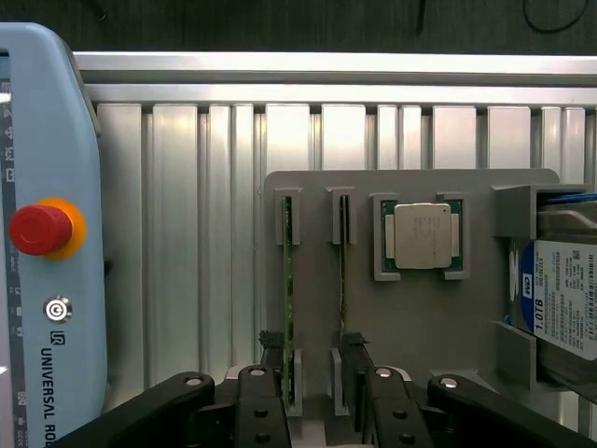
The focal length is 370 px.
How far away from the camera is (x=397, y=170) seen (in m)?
0.256

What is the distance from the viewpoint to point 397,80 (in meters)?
0.266

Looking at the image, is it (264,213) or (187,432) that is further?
(264,213)

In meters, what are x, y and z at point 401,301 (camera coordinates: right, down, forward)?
(0.072, 0.051, 0.255)

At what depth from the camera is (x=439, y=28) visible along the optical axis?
44.31 inches

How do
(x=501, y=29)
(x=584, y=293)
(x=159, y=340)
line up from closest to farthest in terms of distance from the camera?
(x=584, y=293)
(x=159, y=340)
(x=501, y=29)

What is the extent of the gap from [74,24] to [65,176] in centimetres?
118.4

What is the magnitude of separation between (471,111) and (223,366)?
0.255 meters

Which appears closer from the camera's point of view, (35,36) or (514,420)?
(514,420)

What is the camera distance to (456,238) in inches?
9.60

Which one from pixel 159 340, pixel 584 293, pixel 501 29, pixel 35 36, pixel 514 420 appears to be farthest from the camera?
pixel 501 29

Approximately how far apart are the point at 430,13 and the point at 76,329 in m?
1.281

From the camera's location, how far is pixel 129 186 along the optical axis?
0.846ft

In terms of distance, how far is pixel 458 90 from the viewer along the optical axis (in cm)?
26.2

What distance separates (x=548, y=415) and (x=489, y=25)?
1232 millimetres

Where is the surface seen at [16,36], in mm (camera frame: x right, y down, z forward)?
(-167, -113, 215)

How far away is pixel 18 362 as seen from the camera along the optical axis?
228 mm

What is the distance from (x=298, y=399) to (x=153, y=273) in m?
0.132

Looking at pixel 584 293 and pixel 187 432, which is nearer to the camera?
pixel 187 432

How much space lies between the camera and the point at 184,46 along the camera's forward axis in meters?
1.104

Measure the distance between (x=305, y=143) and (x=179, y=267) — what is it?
126 mm

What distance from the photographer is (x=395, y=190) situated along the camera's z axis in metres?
0.255

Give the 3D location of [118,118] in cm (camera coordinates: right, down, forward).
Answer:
(-12.6, -7.8, 25.7)
